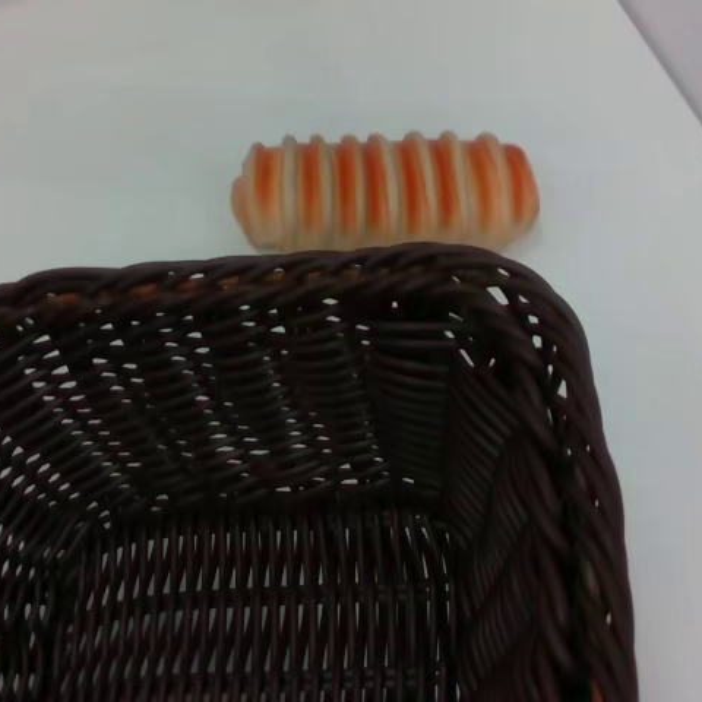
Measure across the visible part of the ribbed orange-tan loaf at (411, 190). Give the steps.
Real size ≈ 14.2 cm
Endpoints: (231, 193), (535, 189)
Size in pixels = sqrt((535 - 231)^2 + (193 - 189)^2) = 304 px
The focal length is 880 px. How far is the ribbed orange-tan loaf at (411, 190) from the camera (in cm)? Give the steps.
Depth = focal length * real size / size in pixels = 880 * 14.2 / 304 = 41.1 cm
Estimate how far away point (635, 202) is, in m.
0.467
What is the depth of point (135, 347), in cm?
27.4
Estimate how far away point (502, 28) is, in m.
0.550
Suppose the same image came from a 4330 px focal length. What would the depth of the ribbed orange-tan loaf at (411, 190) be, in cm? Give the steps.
Depth = focal length * real size / size in pixels = 4330 * 14.2 / 304 = 202.3 cm
